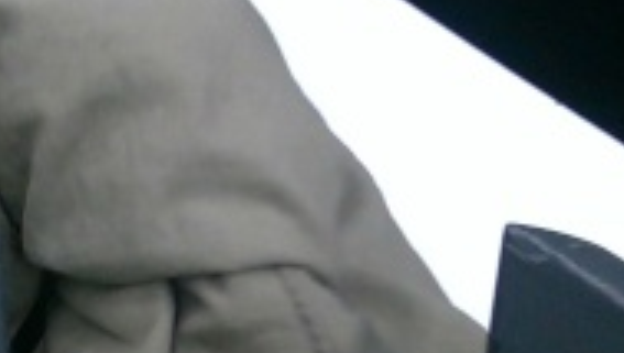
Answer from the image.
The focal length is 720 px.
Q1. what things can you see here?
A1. folded fabric, a dark object at the lower right, a black area up top, a white background

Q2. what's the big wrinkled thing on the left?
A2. a piece of grayish-brown fabric

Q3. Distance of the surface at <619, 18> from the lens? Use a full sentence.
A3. The range from the camera to the surface at <619, 18> is 0.857m.

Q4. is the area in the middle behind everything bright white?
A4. yes, it's bright white

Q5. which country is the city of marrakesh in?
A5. marrakesh is in morocco.

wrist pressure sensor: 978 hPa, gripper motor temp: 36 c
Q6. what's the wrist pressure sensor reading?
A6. 978 hPa

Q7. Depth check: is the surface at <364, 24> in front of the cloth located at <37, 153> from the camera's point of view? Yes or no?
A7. No

